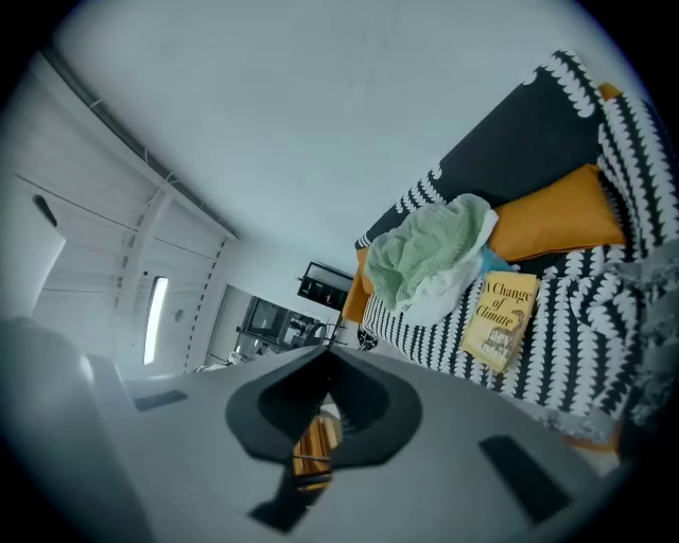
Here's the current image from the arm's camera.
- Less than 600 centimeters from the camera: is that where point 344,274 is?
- yes
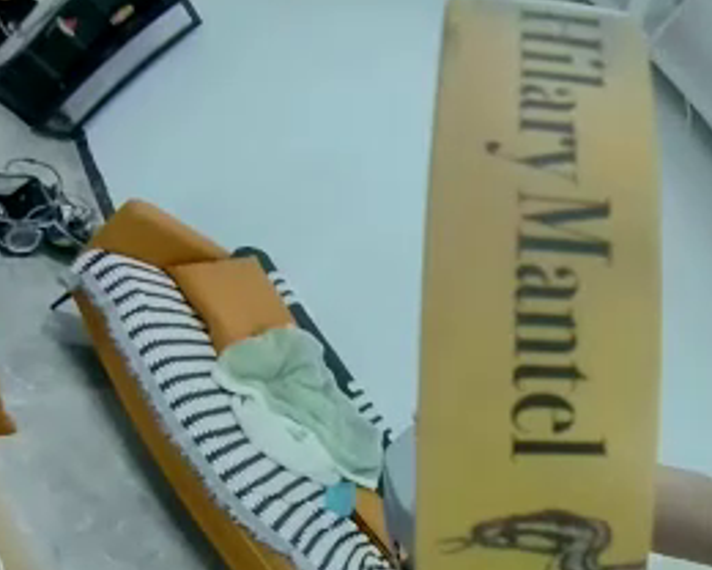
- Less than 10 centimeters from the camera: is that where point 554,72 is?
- yes
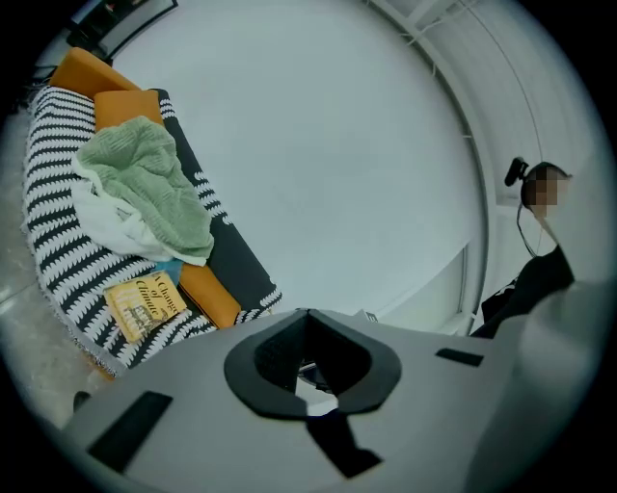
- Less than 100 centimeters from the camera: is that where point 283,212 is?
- yes
